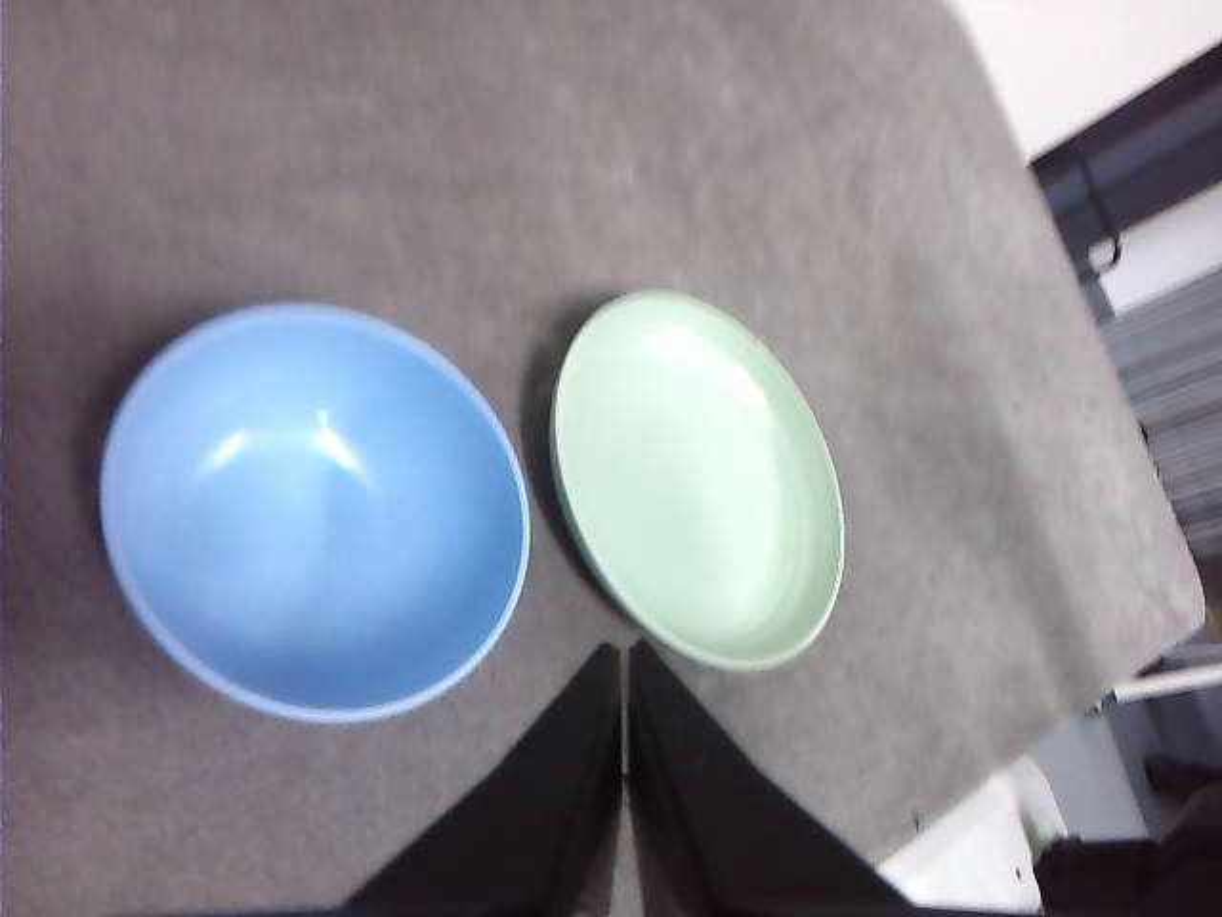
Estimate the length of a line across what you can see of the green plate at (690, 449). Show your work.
Physical size: about 19.8 cm
Edges: (609, 304), (786, 657)
Apparent size = sqrt((786 - 609)^2 + (657 - 304)^2) = 395 px
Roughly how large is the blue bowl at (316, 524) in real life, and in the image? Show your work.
Physical size: about 13.9 cm
Edges: (102, 512), (526, 512)
Apparent size = 526 - 102 = 424 px
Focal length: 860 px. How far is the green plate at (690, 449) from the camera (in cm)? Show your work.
Depth = focal length * physical size / apparent size = 860 * 19.8 / 395 = 43.1 cm
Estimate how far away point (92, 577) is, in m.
0.278
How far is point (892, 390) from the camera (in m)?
0.638
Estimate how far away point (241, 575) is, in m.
0.297
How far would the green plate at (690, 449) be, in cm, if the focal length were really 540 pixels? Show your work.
Depth = focal length * physical size / apparent size = 540 * 19.8 / 395 = 27.1 cm
